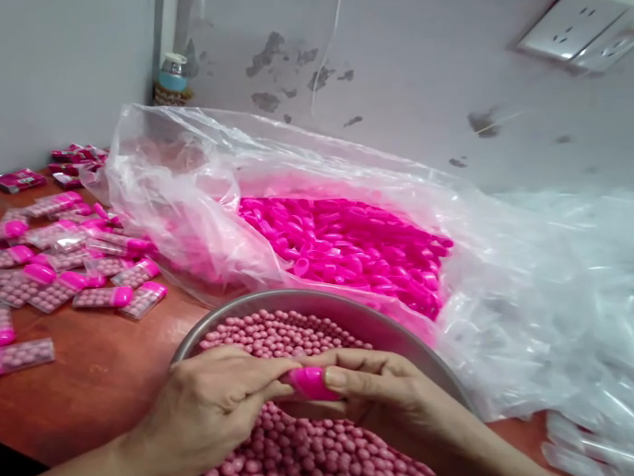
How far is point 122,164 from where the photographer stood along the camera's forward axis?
0.404m

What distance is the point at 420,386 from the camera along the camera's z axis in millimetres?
191

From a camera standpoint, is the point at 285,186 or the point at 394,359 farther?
the point at 285,186

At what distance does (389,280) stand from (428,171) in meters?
0.260

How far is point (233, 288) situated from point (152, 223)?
0.183 metres

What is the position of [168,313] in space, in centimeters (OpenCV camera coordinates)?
(-20.0, 13.6, 34.5)

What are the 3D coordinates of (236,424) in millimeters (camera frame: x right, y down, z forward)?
(-44, 142, 144)

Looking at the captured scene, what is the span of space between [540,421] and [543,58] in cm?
78.6

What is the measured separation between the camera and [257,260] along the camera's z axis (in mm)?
387

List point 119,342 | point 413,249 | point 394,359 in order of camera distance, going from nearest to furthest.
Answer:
point 394,359 < point 119,342 < point 413,249

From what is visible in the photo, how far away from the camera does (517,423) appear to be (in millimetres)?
451

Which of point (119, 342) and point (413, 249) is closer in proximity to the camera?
point (119, 342)

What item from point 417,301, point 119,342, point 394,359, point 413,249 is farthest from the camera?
point 413,249

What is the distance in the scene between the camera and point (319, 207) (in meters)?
0.551

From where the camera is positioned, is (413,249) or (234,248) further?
(413,249)

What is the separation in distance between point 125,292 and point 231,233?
17.9 cm

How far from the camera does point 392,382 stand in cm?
18.8

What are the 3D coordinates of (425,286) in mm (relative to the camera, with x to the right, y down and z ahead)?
(153, 100, 486)

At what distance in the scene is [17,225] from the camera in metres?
0.315

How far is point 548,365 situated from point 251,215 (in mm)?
486

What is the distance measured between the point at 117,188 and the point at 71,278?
0.179 m

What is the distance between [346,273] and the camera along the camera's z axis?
0.451 meters

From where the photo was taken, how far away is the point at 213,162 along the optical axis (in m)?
0.487
